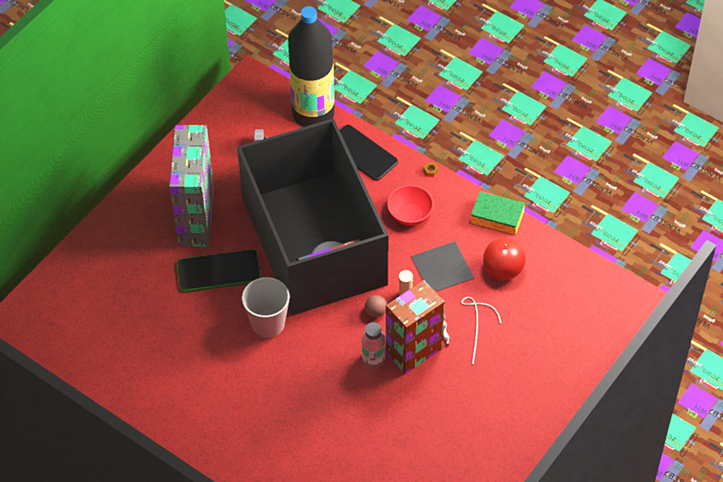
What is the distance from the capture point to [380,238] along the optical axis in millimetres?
3532

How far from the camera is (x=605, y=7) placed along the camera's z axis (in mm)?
5064

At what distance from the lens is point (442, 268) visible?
3.693m

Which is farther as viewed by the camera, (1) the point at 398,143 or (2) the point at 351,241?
(1) the point at 398,143

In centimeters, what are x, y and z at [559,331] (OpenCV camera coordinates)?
(37.9, 17.4, 361.0)

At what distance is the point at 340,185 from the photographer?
380.3 cm

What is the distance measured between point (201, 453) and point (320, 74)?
80.9cm

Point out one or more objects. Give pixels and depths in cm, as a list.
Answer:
- phone (218, 270): 368.6 cm
- ball (375, 306): 359.9 cm

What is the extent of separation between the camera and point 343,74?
4.939 m

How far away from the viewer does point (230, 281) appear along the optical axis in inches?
144.56

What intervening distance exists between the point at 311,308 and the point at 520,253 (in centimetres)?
41.6

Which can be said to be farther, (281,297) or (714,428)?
(714,428)

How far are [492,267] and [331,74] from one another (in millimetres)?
523

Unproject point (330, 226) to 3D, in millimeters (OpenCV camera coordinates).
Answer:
(-61, -29, 3751)

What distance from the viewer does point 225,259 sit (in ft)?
12.143

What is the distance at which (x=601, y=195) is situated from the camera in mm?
4709

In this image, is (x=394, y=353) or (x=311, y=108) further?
(x=311, y=108)

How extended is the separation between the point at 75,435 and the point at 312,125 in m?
0.789
